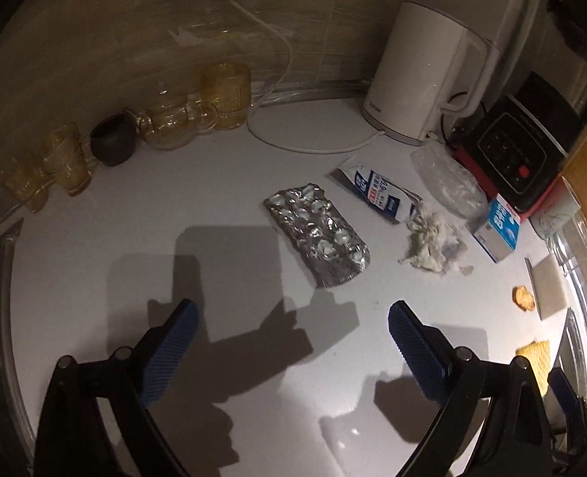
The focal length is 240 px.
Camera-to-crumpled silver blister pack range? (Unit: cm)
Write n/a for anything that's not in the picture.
24.0 centimeters.
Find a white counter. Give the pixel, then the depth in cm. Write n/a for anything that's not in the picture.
(220,205), 24.7 centimeters
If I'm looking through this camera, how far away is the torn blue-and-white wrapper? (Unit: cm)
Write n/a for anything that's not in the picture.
28.0 centimeters.
